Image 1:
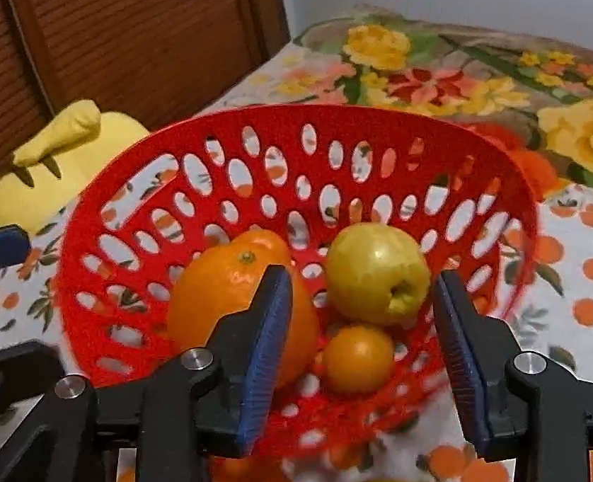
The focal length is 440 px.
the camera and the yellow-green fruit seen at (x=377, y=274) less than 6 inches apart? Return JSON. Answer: {"estimate": false}
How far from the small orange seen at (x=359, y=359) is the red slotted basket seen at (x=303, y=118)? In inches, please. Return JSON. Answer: {"estimate_in": 6.6}
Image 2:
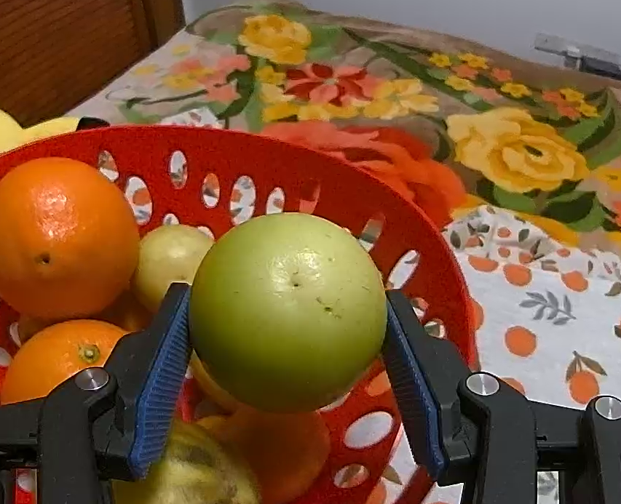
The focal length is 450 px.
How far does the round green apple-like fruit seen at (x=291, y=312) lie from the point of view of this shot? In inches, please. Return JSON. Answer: {"estimate_in": 3.5}
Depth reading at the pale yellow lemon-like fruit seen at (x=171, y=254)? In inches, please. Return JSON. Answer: {"estimate_in": 8.0}
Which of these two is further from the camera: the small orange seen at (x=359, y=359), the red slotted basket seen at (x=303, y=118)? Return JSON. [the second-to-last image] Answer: {"estimate": "red slotted basket"}
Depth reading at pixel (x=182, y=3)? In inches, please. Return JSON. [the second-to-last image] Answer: {"estimate_in": 39.7}
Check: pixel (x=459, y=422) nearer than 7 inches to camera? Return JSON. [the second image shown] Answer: {"estimate": true}
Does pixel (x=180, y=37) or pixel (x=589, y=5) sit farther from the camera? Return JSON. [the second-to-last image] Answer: {"estimate": "pixel (x=589, y=5)"}
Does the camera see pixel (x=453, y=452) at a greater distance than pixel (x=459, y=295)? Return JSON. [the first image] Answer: {"estimate": true}
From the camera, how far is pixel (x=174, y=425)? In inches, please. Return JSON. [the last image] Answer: {"estimate_in": 4.6}
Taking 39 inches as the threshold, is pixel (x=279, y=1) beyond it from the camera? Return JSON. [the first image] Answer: {"estimate": true}
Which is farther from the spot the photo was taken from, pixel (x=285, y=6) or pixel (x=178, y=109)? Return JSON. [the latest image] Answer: {"estimate": "pixel (x=285, y=6)"}
